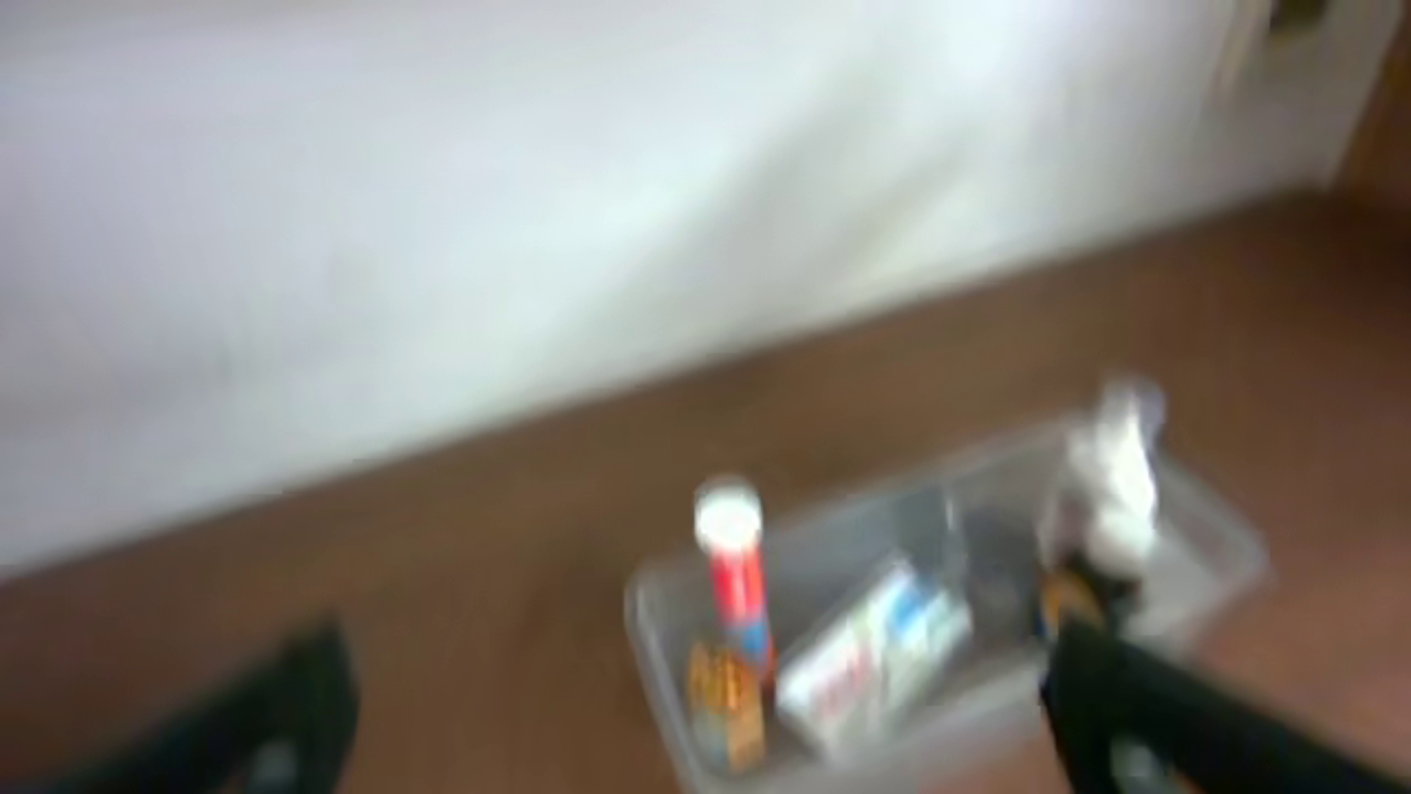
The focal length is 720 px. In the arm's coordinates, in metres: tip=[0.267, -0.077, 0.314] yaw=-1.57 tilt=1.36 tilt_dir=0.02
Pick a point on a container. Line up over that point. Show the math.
Container: at (973, 497)
Going straight down, the gripper lands: below the picture
Error right in the picture ≈ 0.145 m
Error up in the picture ≈ 0.267 m
Picture right, in the arm's axes = (cos(yaw), sin(yaw)) = (cos(-1.57), sin(-1.57)) = (0.001, -1.000)
Picture up, in the arm's axes = (-sin(yaw), cos(yaw)) = (1.000, 0.001)
Move = error right × picture right + error up × picture up = 0.145 × (0.001, -1.000) + 0.267 × (1.000, 0.001) = (0.267, -0.145) m
New position = tip + move = (0.267, -0.077) + (0.267, -0.145) = (0.534, -0.222) m
Distance to move = √(0.267² + (-0.145)²) = 0.304 m
Lined up already (within 0.02 m)? 0.304 ≥ 0.02, so no
